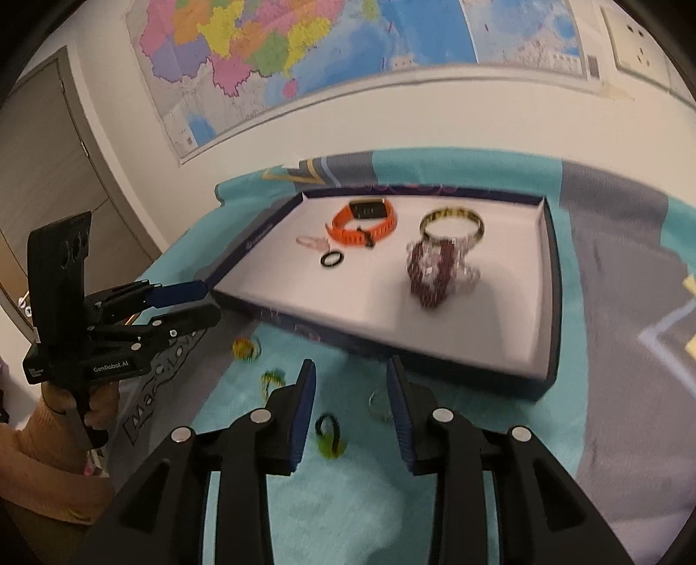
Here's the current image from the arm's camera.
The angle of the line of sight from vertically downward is 49 deg.
